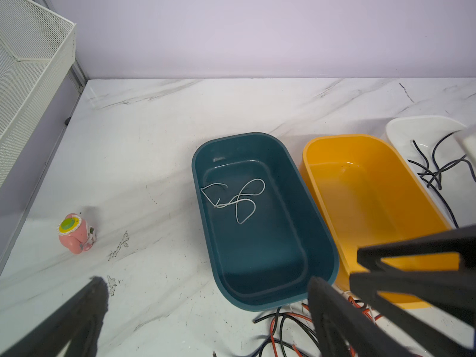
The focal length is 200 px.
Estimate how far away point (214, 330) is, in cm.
27.1
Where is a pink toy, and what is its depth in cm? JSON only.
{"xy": [76, 234], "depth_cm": 28.6}
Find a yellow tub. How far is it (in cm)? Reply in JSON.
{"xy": [376, 206], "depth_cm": 35.4}
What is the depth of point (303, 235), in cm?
31.7
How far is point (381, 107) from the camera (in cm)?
48.5
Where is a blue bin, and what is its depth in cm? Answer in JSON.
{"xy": [267, 254], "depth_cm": 31.4}
